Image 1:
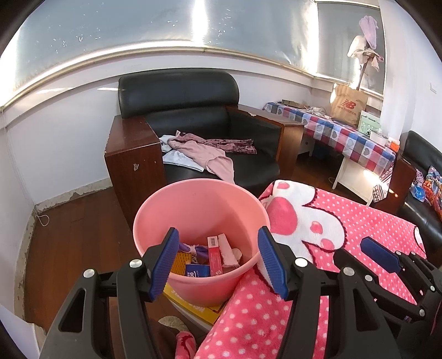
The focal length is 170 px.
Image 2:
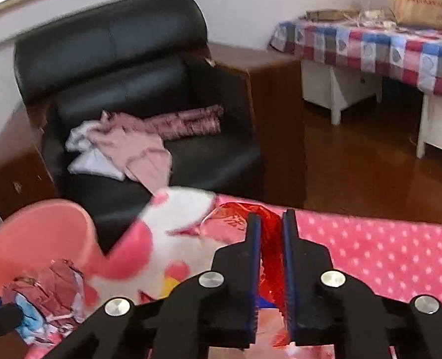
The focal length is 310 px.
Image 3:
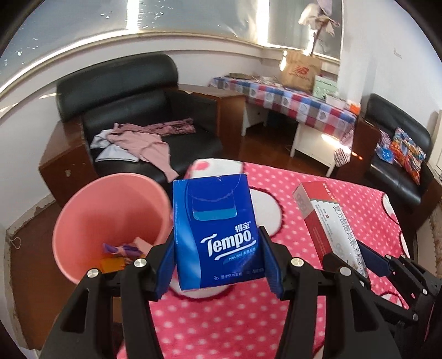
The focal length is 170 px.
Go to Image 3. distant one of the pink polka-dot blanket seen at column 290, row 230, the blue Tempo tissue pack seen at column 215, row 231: The pink polka-dot blanket.
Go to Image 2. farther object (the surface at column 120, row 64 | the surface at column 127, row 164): The surface at column 120, row 64.
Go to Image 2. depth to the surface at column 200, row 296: 3.0 inches.
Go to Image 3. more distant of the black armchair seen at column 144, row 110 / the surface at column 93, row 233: The black armchair seen at column 144, row 110.
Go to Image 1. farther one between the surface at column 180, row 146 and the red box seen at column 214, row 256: The surface at column 180, row 146.
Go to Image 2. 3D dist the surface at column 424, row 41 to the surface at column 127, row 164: 44.6 inches.
